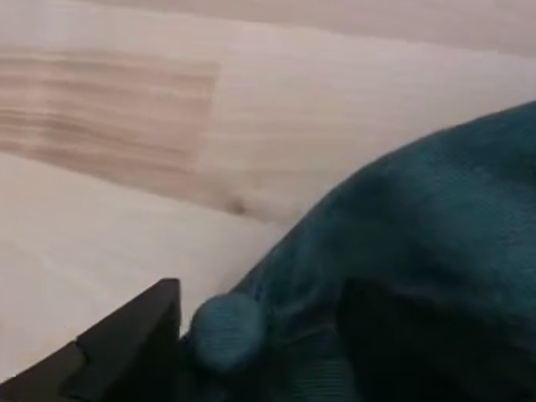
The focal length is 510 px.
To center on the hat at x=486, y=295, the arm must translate right.
